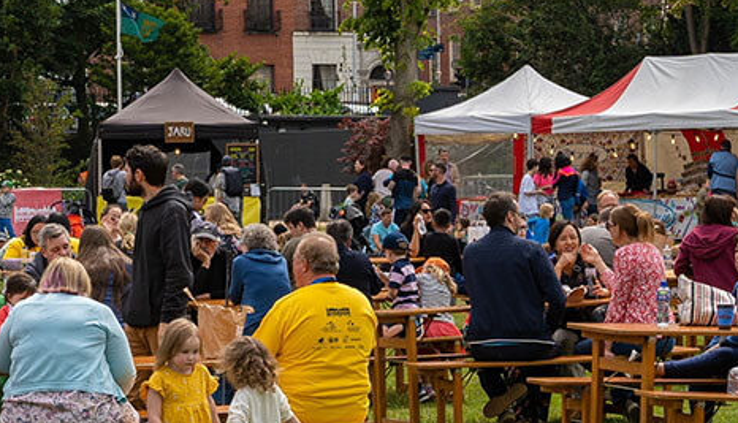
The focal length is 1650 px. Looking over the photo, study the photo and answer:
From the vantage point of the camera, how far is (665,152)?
3208 cm

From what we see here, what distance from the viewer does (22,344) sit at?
7.22m

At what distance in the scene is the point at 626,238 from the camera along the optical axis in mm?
10464

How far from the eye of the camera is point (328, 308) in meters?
7.86

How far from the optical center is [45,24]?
1453 inches

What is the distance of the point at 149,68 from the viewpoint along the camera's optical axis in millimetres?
40660

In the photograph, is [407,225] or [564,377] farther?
[407,225]

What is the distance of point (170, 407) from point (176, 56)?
34368 mm

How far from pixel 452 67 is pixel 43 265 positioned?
48.5 metres

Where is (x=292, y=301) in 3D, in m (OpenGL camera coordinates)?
(-0.37, -0.43, -7.89)

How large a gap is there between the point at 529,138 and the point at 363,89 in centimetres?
2492

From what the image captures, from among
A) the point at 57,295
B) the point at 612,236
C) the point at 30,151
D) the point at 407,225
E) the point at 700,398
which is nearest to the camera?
the point at 57,295

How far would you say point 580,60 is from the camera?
1956 inches

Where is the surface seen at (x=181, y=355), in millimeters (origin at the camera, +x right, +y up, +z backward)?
(-824, -634, -7206)

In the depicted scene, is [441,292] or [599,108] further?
[599,108]

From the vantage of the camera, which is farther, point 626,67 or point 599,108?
point 626,67

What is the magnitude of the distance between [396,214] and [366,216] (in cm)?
156

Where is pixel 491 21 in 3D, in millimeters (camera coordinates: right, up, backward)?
(3625, 5642, -49805)

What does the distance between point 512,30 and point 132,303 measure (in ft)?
136

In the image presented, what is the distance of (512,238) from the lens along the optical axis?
10.6 m

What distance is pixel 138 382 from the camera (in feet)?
28.9

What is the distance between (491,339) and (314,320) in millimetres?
2937

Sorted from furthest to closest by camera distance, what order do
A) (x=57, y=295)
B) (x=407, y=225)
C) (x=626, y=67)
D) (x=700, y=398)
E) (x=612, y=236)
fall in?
(x=626, y=67)
(x=407, y=225)
(x=612, y=236)
(x=700, y=398)
(x=57, y=295)
